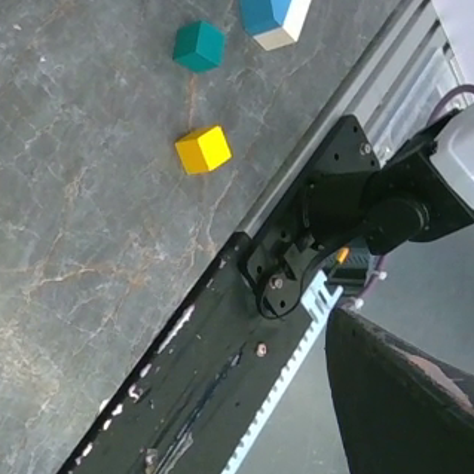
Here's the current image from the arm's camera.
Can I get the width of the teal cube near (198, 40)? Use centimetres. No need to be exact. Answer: 3 centimetres
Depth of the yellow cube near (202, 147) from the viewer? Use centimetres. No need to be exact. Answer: 45 centimetres
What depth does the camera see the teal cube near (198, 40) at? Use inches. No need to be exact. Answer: 18 inches
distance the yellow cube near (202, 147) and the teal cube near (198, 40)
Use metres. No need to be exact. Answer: 0.07 metres
